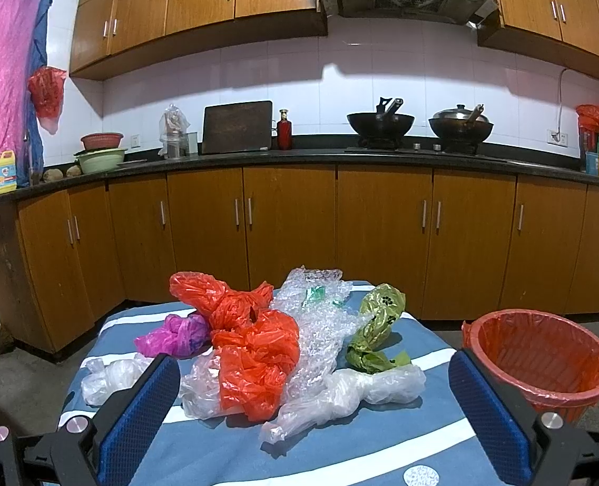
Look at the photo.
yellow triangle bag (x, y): not in this picture
deeper object, point (x=196, y=479) vs point (x=198, y=70): point (x=198, y=70)
purple bag (x, y): (x=177, y=337)
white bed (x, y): not in this picture
